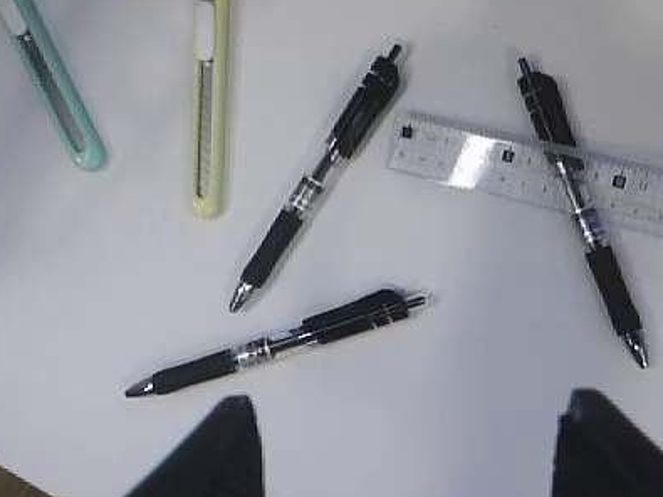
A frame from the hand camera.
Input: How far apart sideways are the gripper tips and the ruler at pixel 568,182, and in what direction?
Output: Right by 7.7 cm.
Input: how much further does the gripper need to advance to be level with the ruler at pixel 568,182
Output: 24.1 cm.
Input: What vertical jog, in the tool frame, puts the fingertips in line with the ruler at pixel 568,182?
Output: Down by 5.3 cm.
